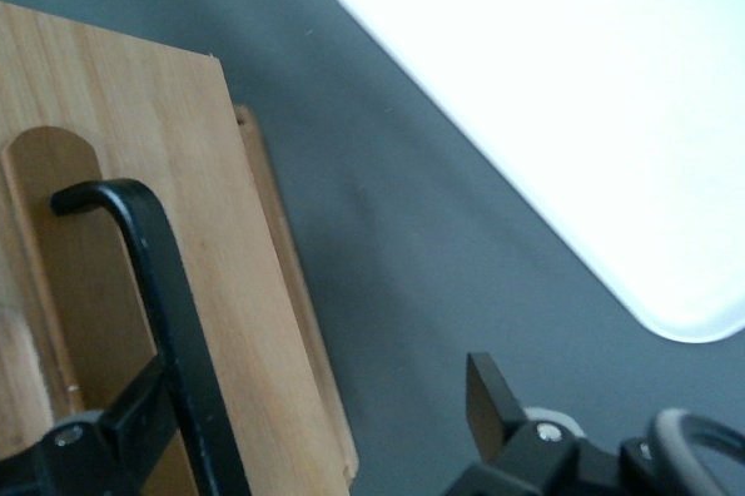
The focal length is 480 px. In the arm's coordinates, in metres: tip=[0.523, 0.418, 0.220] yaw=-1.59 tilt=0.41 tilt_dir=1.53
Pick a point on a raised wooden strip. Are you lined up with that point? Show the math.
Raised wooden strip: at (63, 271)
Spot straight below the gripper: (461, 228)
Error right in the picture ≈ -0.072 m
Error up in the picture ≈ 0.033 m (as if seen from straight overhead; perspective puts the point's pixel below the landing spot)
Picture right, in the arm's axes = (cos(yaw), sin(yaw)) = (cos(-1.59), sin(-1.59)) = (-0.019, -1.000)
Picture up, in the arm's axes = (-sin(yaw), cos(yaw)) = (1.000, -0.019)
Move = error right * picture right + error up * picture up = -0.072 * (-0.019, -1.000) + 0.033 * (1.000, -0.019) = (0.034, 0.071) m
New position = tip + move = (0.523, 0.418) + (0.034, 0.071) = (0.557, 0.489) m
Distance to move = sqrt(0.034^2 + 0.071^2) = 0.079 m
Lined up (within 0.02 m)? 0.079 >= 0.02, so no
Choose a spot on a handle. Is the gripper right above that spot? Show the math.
Handle: at (175, 308)
Spot straight below the gripper: (461, 228)
Error right in the picture ≈ -0.028 m
Error up in the picture ≈ 0.024 m (as if seen from straight overhead; perspective puts the point's pixel below the landing spot)
Picture right, in the arm's axes = (cos(yaw), sin(yaw)) = (cos(-1.59), sin(-1.59)) = (-0.019, -1.000)
Picture up, in the arm's axes = (-sin(yaw), cos(yaw)) = (1.000, -0.019)
Move = error right * picture right + error up * picture up = -0.028 * (-0.019, -1.000) + 0.024 * (1.000, -0.019) = (0.025, 0.028) m
New position = tip + move = (0.523, 0.418) + (0.025, 0.028) = (0.548, 0.446) m
Distance to move = sqrt(0.025^2 + 0.028^2) = 0.038 m
Lined up (within 0.02 m)? 0.038 >= 0.02, so no
